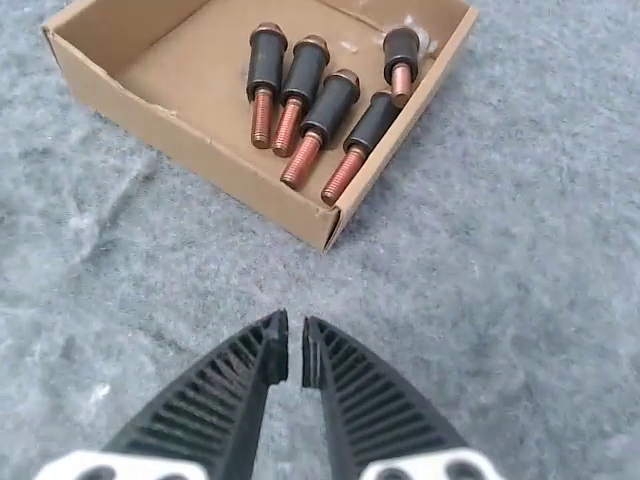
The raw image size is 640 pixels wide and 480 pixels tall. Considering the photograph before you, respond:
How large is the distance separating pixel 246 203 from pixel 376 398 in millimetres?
136

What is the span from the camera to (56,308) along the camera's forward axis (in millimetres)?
180

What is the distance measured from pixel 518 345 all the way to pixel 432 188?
8.5 cm

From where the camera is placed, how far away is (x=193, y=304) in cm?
18.8

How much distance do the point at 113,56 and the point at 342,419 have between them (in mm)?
218

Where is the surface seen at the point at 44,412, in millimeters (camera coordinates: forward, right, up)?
(162, -103, -62)

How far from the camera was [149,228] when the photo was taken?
0.661 feet

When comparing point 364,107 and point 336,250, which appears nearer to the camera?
point 336,250

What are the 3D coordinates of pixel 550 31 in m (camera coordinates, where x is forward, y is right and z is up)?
(0.303, 0.148, 0.140)

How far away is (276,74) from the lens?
0.23 meters

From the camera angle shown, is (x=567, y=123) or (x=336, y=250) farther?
(x=567, y=123)

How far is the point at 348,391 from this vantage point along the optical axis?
0.10 meters

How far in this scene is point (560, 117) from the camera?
0.27 meters

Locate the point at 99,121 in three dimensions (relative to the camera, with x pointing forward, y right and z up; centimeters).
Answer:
(22.6, -11.5, 6.0)

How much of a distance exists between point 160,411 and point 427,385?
0.12 meters

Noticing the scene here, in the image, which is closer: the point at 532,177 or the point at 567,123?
the point at 532,177

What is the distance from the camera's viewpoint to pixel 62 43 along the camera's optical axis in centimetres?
18.7

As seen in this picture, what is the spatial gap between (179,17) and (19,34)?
0.09 meters

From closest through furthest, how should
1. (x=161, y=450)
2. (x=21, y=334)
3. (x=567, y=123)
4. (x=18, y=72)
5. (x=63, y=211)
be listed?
(x=161, y=450) < (x=21, y=334) < (x=63, y=211) < (x=18, y=72) < (x=567, y=123)

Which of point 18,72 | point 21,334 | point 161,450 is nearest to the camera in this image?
point 161,450

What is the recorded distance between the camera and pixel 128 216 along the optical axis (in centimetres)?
20.3

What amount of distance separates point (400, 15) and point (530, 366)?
204 mm

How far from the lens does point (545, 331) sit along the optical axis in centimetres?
19.9
